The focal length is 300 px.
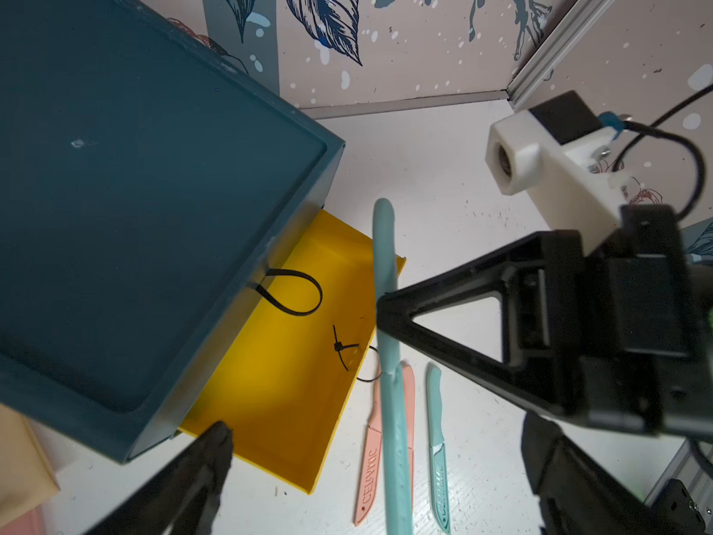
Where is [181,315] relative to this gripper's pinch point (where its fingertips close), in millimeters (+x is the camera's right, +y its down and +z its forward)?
(-86, -29, 47)

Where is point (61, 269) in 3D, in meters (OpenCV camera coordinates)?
(-0.124, 0.001, 0.137)

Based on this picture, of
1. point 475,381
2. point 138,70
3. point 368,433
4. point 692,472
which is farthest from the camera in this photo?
point 692,472

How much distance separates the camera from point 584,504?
6.7cm

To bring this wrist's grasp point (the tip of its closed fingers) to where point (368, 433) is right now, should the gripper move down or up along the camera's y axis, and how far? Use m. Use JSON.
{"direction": "down", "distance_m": 0.133}

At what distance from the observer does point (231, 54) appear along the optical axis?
0.408 meters

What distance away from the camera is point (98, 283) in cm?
13.9

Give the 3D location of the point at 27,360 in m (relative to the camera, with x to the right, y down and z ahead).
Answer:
(-0.124, 0.033, 0.124)

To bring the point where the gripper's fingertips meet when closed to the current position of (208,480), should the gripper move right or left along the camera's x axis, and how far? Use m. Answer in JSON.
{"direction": "left", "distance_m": 0.047}

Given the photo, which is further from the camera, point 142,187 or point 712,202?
point 712,202

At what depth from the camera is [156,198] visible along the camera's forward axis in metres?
0.157

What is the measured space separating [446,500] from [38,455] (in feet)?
1.281

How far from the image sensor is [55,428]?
12.0cm

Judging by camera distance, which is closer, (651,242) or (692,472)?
(651,242)

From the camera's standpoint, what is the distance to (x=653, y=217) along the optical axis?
0.314 feet

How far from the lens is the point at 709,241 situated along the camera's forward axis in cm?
48.9

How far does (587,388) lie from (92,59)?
269 millimetres

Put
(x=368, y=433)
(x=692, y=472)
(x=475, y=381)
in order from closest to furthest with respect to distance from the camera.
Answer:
(x=475, y=381)
(x=368, y=433)
(x=692, y=472)

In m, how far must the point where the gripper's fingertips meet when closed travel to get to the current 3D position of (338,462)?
0.289

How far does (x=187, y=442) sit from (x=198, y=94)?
0.297 meters

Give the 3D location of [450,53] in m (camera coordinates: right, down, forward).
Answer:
(0.184, -0.387, 0.560)

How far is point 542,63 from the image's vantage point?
63.4cm

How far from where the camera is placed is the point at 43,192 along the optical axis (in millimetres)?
144

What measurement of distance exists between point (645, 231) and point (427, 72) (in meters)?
0.592

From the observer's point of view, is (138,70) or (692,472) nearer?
(138,70)

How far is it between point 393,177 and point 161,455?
1.442ft

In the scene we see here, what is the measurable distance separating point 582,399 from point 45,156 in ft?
0.787
